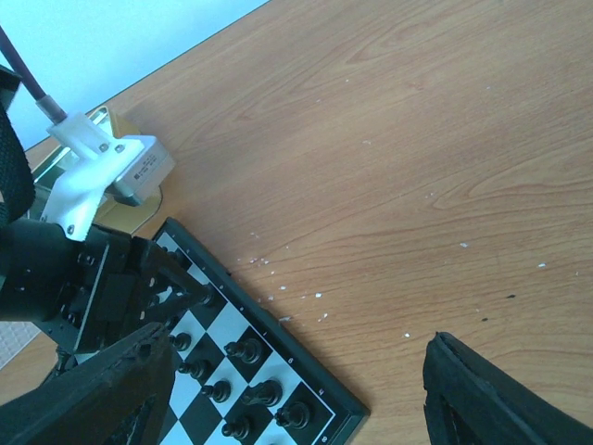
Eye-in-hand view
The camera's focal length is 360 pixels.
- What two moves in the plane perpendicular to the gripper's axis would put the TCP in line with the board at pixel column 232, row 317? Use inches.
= left by 2.3 / down by 5.5
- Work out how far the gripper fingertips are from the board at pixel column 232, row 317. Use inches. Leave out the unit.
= 8.7
